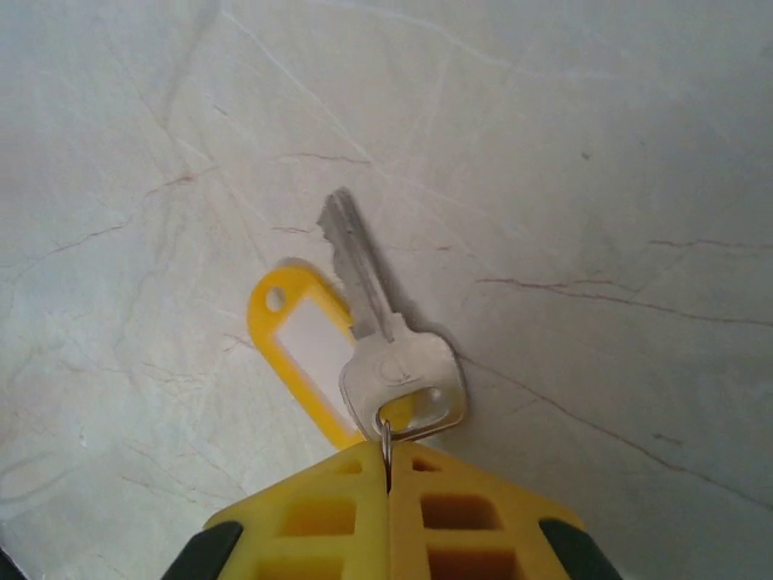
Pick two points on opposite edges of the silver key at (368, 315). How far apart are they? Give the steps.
Physical size ≈ 5.1 cm
Endpoints: (320, 218), (428, 434)
Apparent size = sqrt((428 - 320)^2 + (434 - 218)^2) = 241 px
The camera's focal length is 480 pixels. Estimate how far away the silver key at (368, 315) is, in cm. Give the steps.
Distance from the camera = focal length * physical size / apparent size = 480 * 5.1 / 241 = 10.2 cm
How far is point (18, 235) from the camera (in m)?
0.212
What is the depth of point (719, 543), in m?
0.072
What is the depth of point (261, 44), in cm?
10.4
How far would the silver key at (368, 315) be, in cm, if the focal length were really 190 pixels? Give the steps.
Distance from the camera = focal length * physical size / apparent size = 190 * 5.1 / 241 = 4.0 cm
